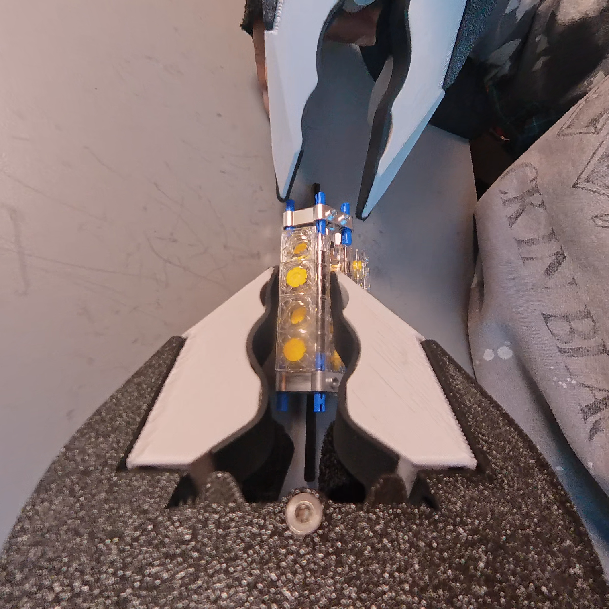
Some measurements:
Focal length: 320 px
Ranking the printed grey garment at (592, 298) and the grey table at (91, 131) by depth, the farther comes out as the printed grey garment.
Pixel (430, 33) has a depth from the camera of 5.3 inches.
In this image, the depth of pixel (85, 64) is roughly 5.4 inches.
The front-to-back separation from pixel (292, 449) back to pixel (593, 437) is 1.7 inches.
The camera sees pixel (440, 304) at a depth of 9.3 inches.
